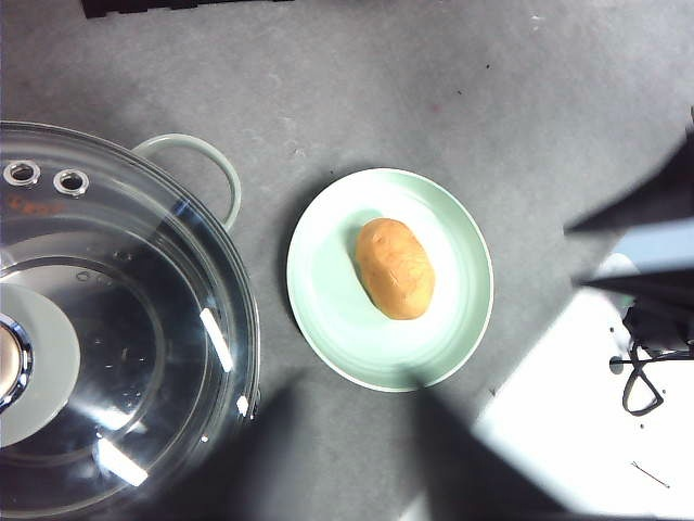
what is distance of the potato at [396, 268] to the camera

41.5 centimeters.

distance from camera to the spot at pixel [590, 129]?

58.9 centimeters.

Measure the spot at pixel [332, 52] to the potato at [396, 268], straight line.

23.4 centimeters.

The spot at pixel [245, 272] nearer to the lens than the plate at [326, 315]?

Yes.

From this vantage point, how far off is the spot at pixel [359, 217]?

46.9 centimeters.

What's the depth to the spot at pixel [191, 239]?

29.1 centimeters.

